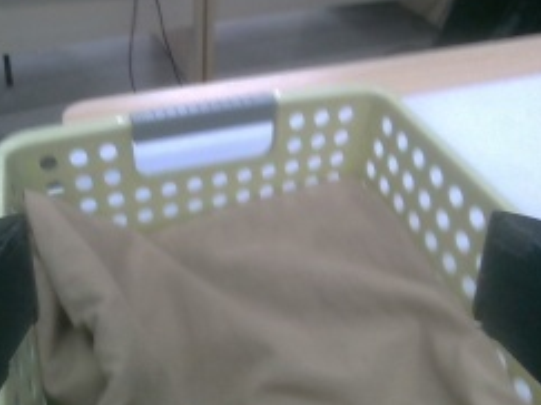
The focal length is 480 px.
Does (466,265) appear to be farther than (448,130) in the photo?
No

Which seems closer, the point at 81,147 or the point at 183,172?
the point at 81,147

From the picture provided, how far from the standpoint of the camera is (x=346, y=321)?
23.0 cm

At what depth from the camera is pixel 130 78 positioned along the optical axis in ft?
5.135

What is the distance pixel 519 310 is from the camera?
8.8 centimetres

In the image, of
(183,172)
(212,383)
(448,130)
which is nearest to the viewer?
(212,383)

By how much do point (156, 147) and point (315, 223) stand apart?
0.098m

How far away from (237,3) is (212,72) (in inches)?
9.21

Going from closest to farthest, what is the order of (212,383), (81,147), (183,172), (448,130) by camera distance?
(212,383) → (81,147) → (183,172) → (448,130)

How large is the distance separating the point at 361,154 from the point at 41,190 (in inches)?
7.26

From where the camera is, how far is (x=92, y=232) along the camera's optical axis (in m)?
0.232

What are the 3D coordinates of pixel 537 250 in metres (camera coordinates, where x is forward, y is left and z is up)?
(0.084, -0.042, -0.008)

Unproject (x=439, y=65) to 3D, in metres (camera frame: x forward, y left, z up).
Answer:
(0.529, -0.173, 0.143)

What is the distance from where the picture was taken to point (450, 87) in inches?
19.57

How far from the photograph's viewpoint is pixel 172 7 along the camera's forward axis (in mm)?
1345

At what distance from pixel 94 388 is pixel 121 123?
125mm

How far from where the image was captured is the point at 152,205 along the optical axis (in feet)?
0.878

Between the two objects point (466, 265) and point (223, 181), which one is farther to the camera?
point (223, 181)

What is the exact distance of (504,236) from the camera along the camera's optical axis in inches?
3.56

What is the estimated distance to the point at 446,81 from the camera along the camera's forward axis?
1.661 feet

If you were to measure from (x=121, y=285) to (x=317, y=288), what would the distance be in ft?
0.314

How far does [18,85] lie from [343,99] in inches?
60.35

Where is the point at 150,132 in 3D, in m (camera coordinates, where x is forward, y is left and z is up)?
(0.241, 0.062, 0.036)
